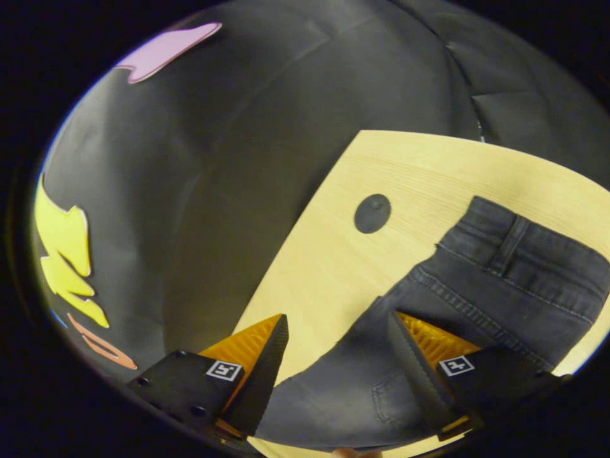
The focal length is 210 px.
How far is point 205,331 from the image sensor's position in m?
0.414

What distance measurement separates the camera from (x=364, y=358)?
154 millimetres

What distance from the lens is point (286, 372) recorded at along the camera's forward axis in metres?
0.252

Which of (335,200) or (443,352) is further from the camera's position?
(335,200)

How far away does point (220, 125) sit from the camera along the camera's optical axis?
25.0 cm

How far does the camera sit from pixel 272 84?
24.9 cm

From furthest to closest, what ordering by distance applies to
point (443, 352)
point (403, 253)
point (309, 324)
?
point (309, 324), point (403, 253), point (443, 352)

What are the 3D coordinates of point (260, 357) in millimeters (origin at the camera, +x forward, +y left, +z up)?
(83, 26, -73)

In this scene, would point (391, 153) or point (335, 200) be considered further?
point (335, 200)

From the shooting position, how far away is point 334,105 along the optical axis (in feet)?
1.029

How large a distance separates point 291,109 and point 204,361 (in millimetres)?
370

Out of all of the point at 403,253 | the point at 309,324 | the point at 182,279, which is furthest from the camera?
the point at 182,279

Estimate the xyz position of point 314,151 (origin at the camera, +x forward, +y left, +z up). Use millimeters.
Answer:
(350, -14, 163)

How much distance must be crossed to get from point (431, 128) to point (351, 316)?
0.450 meters

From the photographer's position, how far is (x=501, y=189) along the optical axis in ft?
0.405

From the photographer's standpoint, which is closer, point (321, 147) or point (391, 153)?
point (391, 153)

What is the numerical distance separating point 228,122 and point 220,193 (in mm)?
126

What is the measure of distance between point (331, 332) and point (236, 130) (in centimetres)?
34.8

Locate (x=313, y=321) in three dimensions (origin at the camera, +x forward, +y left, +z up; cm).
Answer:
(25.5, -0.8, -14.5)

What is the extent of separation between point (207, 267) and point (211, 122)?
0.279 m

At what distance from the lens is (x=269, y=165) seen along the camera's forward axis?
32.4 centimetres

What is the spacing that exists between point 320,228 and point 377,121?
0.279 m

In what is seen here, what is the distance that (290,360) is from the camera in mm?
257
